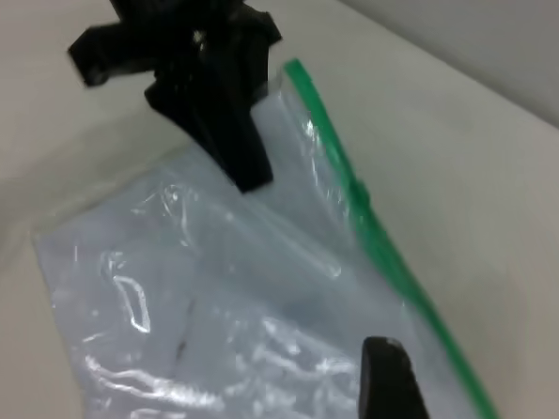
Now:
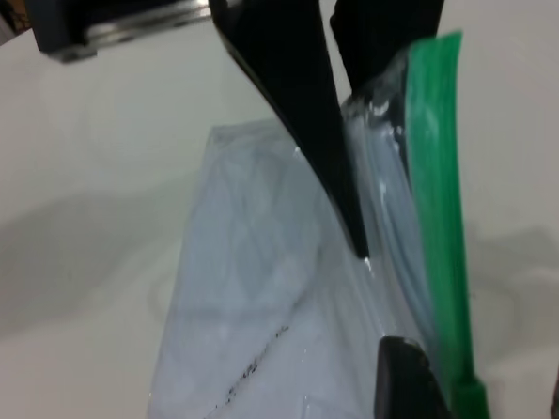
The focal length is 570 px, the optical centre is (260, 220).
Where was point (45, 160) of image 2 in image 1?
out of view
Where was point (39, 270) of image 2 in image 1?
out of view
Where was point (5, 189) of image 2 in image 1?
out of view
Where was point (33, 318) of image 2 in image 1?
out of view
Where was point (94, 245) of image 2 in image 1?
out of view
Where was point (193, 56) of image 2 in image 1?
[53, 99]
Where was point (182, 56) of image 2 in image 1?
[42, 99]
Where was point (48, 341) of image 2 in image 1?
out of view
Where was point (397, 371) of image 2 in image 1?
on the gripper
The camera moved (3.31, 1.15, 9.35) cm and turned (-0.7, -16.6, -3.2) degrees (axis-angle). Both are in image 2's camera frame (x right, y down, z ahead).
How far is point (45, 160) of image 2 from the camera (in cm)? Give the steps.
In image 1: out of view, so can't triangulate
Depth by eye ≈ 49.1 cm
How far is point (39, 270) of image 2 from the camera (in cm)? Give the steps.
In image 1: out of view, so can't triangulate
Depth by eye ≈ 41.4 cm
